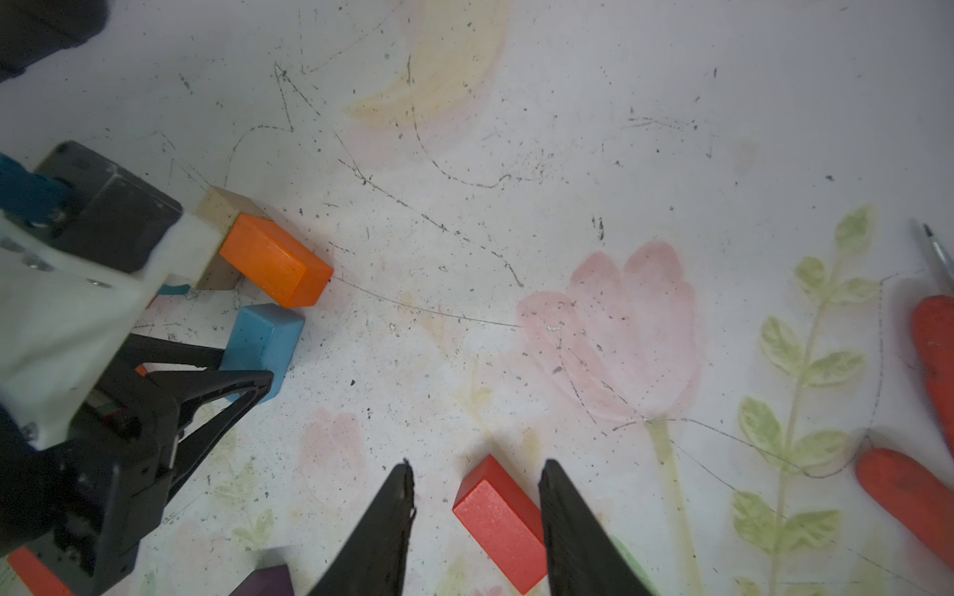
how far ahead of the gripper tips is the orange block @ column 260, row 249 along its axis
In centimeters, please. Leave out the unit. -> 13.9
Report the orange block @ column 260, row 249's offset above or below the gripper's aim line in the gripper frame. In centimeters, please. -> up by 1.6
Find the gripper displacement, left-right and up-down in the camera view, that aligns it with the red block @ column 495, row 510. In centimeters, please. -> right by 1.2, then down by 9.8
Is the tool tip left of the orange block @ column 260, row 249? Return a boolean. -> false
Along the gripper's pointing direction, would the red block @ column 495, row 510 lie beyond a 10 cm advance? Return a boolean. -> false
